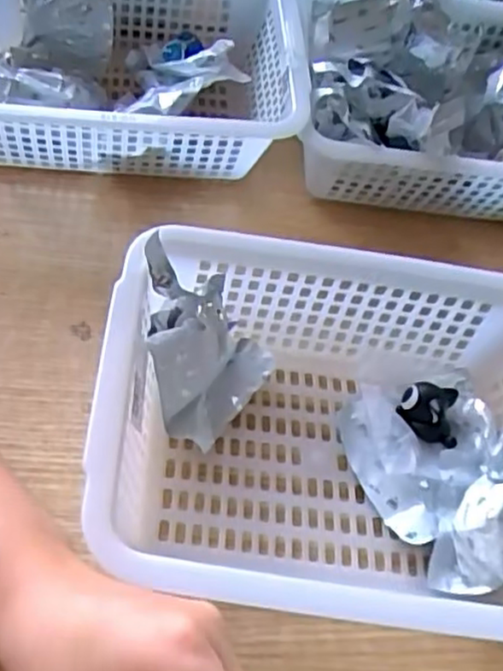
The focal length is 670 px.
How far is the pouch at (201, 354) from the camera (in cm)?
39.0
